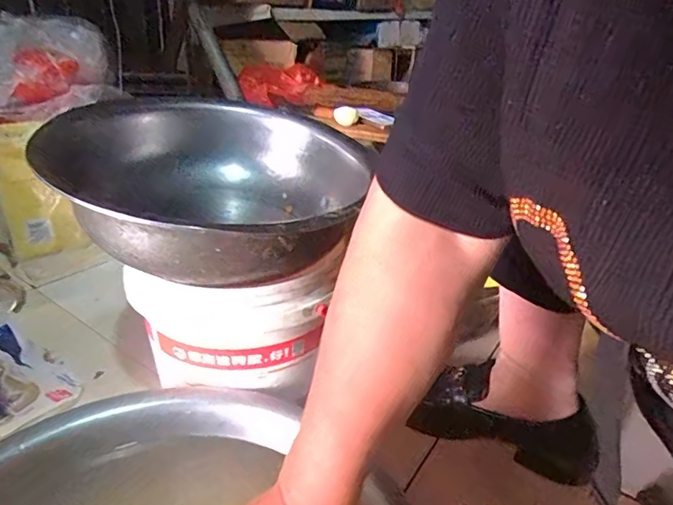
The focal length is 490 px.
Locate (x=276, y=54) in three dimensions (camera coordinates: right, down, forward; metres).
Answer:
(-0.180, -0.594, 1.457)

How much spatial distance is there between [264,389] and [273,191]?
0.884ft

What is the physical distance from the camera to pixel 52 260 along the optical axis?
3.173 feet

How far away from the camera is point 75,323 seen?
0.778 meters

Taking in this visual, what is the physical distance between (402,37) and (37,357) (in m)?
1.812

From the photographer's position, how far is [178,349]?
49.4cm

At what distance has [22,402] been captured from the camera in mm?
585

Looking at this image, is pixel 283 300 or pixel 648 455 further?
pixel 648 455

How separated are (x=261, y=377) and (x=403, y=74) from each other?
1769 millimetres

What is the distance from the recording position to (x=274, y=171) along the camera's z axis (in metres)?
0.641

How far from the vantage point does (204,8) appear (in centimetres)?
126.6

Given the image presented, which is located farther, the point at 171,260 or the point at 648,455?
the point at 648,455

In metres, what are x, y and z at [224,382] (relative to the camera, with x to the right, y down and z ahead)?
(-0.115, 0.133, 0.496)

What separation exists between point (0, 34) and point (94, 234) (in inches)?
30.79

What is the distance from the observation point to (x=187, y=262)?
408mm

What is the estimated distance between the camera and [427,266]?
0.286 metres

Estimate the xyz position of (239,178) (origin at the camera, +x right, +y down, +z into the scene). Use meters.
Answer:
(-0.131, -0.101, 0.657)

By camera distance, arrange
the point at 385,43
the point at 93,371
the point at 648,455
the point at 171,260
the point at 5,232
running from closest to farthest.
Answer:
the point at 171,260 < the point at 648,455 < the point at 93,371 < the point at 5,232 < the point at 385,43

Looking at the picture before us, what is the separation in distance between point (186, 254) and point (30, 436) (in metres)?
0.222

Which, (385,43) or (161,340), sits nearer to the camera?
(161,340)

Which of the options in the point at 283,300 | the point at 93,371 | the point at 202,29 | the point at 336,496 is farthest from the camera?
the point at 202,29

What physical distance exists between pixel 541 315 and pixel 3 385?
2.114 feet

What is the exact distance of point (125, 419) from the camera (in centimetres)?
46.8
